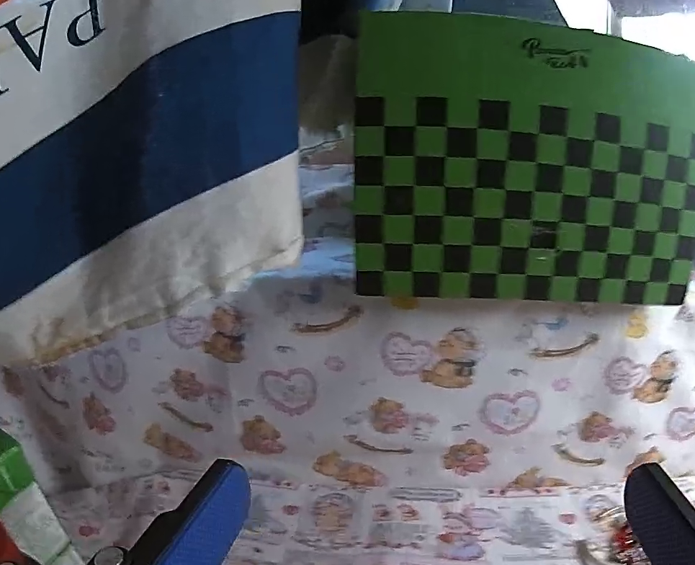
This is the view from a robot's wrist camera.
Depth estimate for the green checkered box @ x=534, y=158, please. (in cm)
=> 17.5
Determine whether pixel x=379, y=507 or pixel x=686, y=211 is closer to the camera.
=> pixel x=686, y=211
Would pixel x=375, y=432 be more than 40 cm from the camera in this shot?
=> No.
